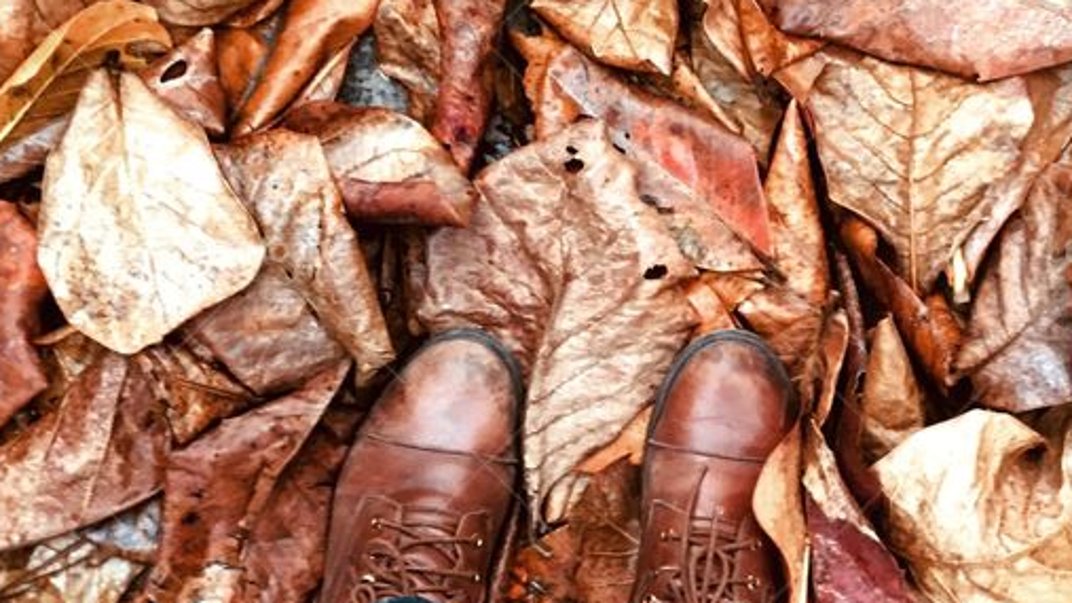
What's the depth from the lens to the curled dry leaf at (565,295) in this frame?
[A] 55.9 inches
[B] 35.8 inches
[B] 35.8 inches

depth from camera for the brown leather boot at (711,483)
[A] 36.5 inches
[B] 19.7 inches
[A] 36.5 inches

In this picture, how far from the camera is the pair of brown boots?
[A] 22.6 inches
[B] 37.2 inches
[B] 37.2 inches

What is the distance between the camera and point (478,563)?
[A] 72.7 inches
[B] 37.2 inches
[B] 37.2 inches

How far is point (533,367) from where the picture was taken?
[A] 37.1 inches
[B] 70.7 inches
[A] 37.1 inches

